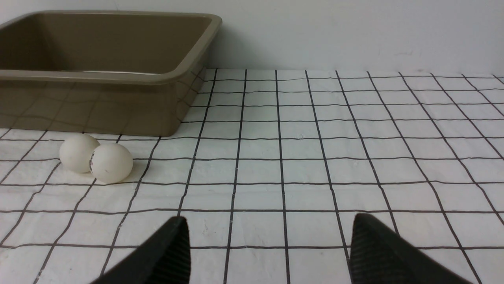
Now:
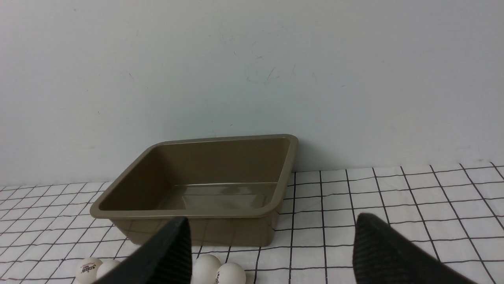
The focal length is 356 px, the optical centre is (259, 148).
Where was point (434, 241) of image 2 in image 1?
[364, 139]
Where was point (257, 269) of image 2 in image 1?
[152, 158]
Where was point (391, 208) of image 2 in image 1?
[320, 107]
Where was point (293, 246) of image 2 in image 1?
[201, 137]
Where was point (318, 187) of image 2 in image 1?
[241, 84]
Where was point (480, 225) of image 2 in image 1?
[415, 126]
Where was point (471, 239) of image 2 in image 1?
[405, 138]
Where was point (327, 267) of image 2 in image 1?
[239, 159]
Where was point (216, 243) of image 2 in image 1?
[102, 130]
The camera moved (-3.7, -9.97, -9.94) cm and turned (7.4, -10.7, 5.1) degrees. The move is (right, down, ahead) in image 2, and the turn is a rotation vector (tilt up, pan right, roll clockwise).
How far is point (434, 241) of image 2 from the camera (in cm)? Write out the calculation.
In image 1: (364, 139)
Lens distortion: small
Corrected for the turn = (364, 139) rotated by (-7.4, 10.7, -5.1) degrees = (443, 173)
Shift in y = 173 - 241 = -68 px
Pixels from centre = 173 - 148 = 25 px
Depth = (focal length * move down - pixels from centre * move ahead) / shift = (356 * (-9.97) - 25 * (-9.94)) / (-68) = (-3549.32 - (-248.5)) / (-68) = -3300.82 / (-68) = 48.5 cm
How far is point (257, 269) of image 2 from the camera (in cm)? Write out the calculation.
In image 1: (152, 158)
Lens distortion: small
Corrected for the turn = (152, 158) rotated by (-7.4, 10.7, -5.1) degrees = (224, 210)
Shift in y = 210 - 269 = -59 px
Pixels from centre = 210 - 148 = 62 px
Depth = (focal length * move down - pixels from centre * move ahead) / shift = (356 * (-9.97) - 62 * (-9.94)) / (-59) = (-3549.32 - (-616.28)) / (-59) = -2933.04 / (-59) = 49.7 cm
